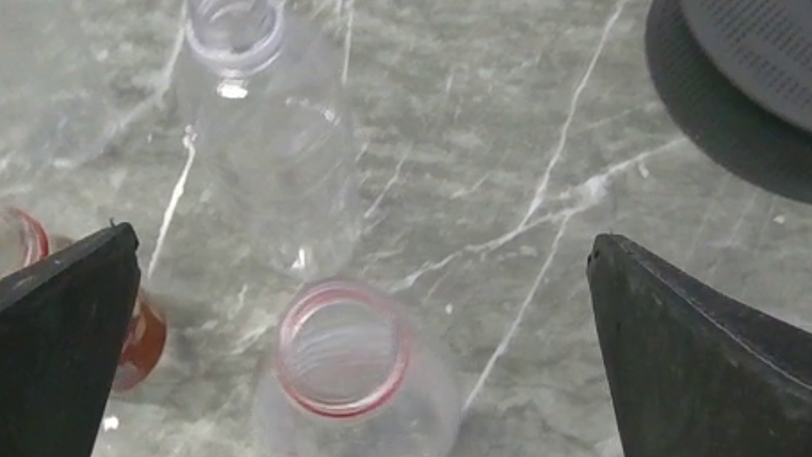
With respect to the fingers, the bottle at x=262, y=109 is located on the left.
The fingertips would draw even with the bottle at x=262, y=109 after a forward move of 4.1 in.
